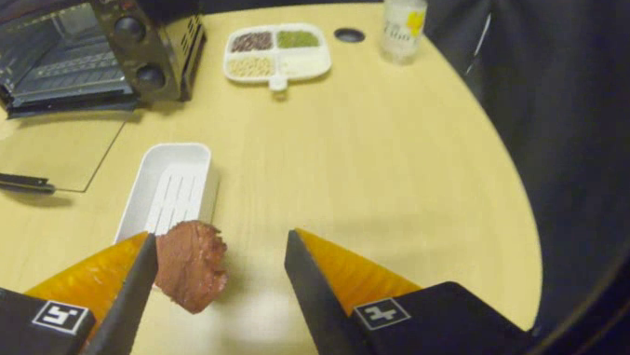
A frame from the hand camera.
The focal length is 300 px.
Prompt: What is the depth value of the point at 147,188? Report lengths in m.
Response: 0.254 meters.

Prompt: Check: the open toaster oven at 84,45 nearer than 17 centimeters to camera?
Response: Nope.

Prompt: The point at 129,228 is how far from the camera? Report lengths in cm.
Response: 22.2 centimeters.

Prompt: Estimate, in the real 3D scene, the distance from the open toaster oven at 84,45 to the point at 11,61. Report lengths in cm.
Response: 15.8 centimeters.

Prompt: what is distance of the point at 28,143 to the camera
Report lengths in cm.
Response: 30.5 centimeters.

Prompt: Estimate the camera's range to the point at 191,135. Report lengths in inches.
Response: 13.3 inches.

